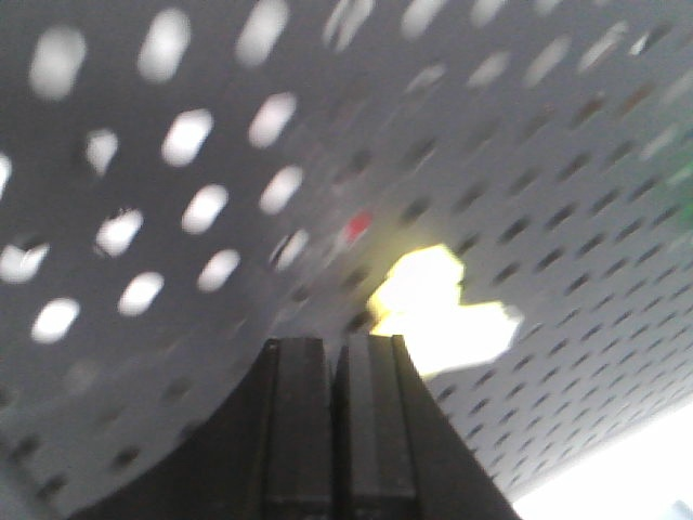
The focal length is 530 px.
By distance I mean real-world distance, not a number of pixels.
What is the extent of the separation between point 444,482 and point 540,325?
0.435 feet

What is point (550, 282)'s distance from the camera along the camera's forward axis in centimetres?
17.5

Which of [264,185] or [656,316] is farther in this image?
[656,316]

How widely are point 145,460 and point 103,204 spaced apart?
0.253 ft

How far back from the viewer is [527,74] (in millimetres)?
125

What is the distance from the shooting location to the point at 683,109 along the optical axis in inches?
6.18

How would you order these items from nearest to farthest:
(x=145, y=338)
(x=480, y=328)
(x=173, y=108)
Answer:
(x=173, y=108) → (x=145, y=338) → (x=480, y=328)

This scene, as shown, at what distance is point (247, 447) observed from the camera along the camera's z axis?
7.3cm

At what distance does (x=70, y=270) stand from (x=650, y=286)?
0.201m

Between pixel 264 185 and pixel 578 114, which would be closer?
pixel 264 185

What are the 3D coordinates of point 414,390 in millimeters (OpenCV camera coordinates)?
(14, 26, 90)

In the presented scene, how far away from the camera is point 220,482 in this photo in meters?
0.066

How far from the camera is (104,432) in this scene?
130mm

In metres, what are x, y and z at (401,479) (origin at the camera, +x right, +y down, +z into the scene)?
(0.009, 0.032, 0.070)

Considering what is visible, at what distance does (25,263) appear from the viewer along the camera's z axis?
100 mm

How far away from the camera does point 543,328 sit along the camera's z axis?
0.190 metres

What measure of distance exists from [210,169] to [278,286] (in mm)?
36

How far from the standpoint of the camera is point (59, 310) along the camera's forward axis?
0.107 m

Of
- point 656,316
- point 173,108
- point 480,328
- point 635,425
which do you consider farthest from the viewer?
point 635,425

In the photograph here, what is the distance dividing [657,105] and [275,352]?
0.128m

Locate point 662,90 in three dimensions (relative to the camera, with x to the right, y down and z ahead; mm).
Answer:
(91, -41, 148)

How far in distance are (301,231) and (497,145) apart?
2.12 inches

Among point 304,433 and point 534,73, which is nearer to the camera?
point 304,433
